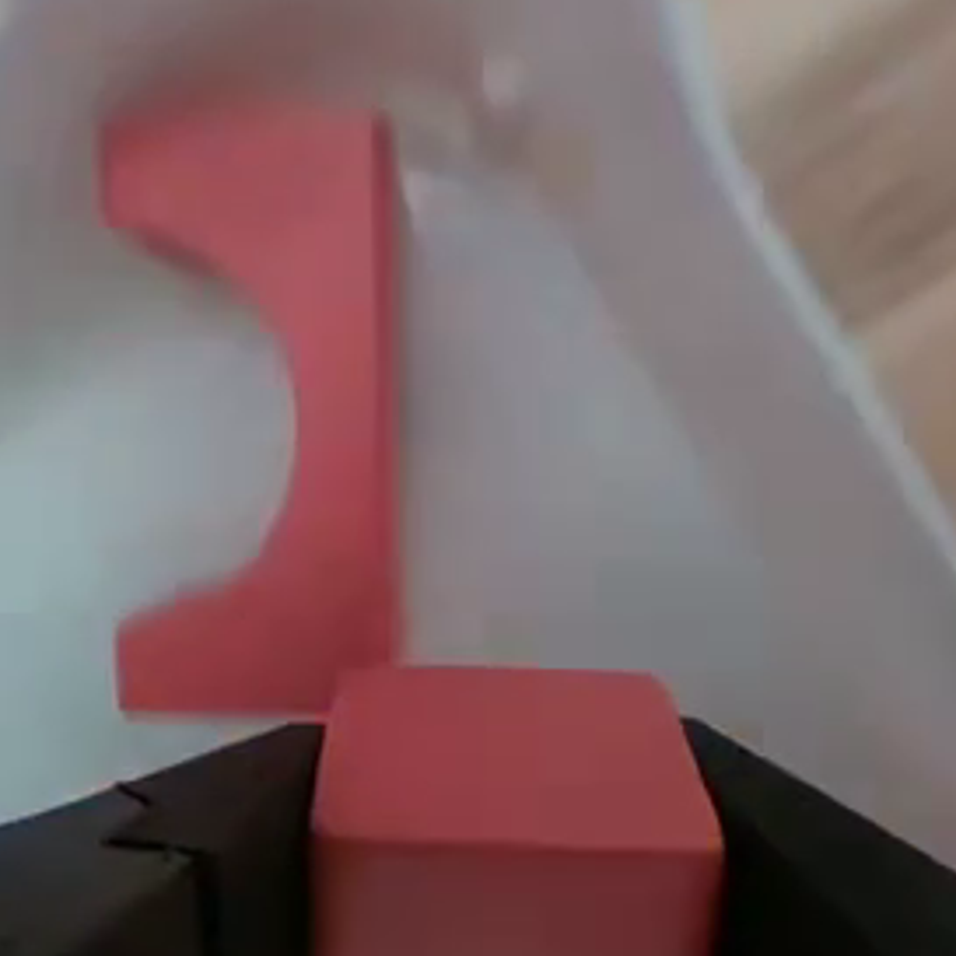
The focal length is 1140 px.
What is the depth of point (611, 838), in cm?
8.1
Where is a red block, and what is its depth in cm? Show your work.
Pixel: (516, 814)
Edge pixels: (316, 934), (709, 934)
Span in pixels = 709 - 316 = 393 px
Physical span ≈ 2.8 cm
Depth = focal length * physical span / span in pixels = 1140 * 2.8 / 393 = 8.1 cm
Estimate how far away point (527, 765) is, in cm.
9.0
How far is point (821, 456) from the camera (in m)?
0.154
